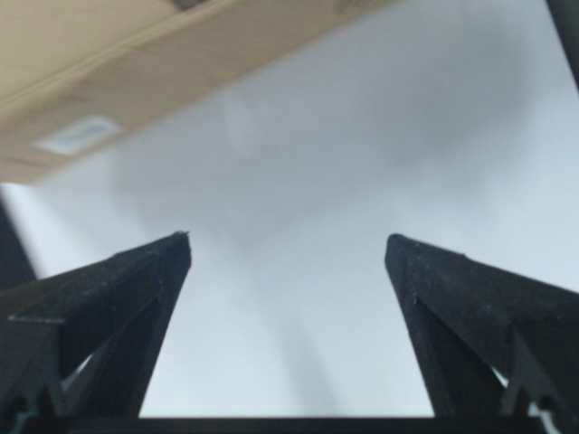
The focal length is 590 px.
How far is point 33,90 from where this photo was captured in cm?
17.3

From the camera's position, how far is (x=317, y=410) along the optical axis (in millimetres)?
268

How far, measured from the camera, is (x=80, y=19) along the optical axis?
16.6 cm

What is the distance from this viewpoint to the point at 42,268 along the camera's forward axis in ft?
0.852

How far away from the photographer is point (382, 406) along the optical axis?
0.883ft

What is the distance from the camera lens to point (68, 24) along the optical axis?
16.6 centimetres

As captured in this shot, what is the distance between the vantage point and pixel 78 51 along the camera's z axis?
0.170m

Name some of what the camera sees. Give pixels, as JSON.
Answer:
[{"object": "box", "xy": [137, 63]}]
